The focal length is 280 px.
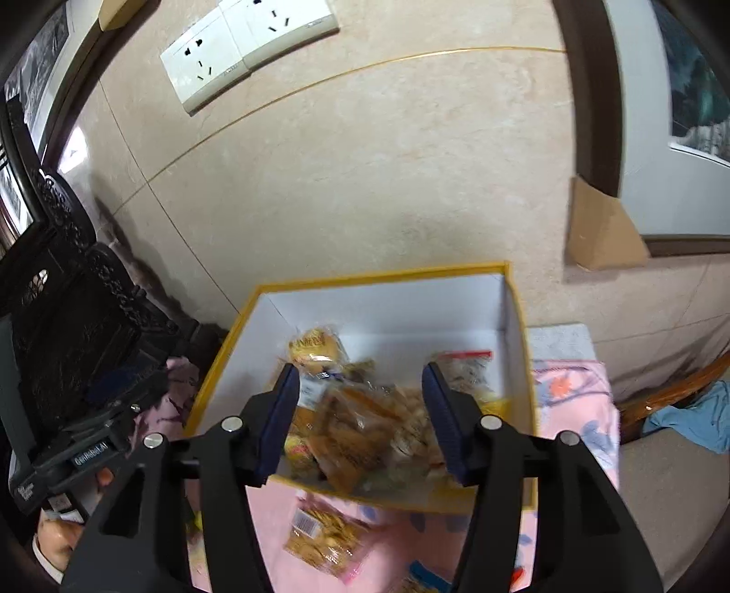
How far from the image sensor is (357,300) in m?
0.348

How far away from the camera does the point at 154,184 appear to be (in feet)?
0.882

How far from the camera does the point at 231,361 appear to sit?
0.312 m

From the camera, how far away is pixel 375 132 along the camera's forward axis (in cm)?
20.4

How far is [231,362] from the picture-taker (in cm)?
31.2

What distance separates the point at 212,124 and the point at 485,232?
0.966 ft

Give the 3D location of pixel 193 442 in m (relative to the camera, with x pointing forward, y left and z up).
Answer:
(0.067, 0.052, -0.045)

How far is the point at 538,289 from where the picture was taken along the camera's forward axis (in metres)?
0.290

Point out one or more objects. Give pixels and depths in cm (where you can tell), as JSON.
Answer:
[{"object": "yellow-rimmed box", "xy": [518, 319], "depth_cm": 21.9}, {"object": "yellow box", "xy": [456, 499]}, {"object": "pink cloth", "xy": [570, 397], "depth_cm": 24.1}, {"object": "barcode sticker", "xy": [304, 524], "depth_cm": 20.6}]

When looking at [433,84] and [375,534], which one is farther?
[375,534]

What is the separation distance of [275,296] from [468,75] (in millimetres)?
347

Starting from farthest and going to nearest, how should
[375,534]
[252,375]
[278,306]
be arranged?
[278,306]
[252,375]
[375,534]

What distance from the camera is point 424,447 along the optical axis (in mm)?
224

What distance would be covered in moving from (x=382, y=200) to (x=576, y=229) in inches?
7.55

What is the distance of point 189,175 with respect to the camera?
0.256m

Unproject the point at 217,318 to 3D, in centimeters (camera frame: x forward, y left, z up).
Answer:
(46.8, 26.8, -3.7)

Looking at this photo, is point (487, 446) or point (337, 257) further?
point (337, 257)

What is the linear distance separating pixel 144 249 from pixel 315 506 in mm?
465
